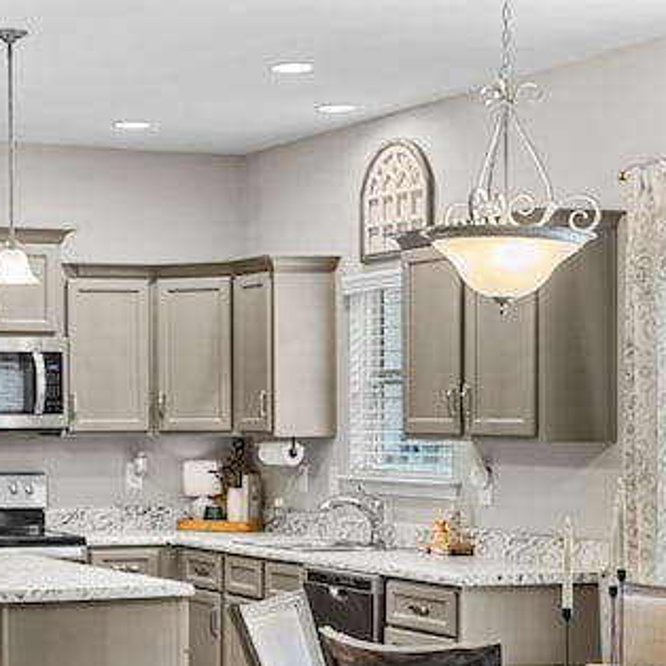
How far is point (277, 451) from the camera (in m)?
8.359
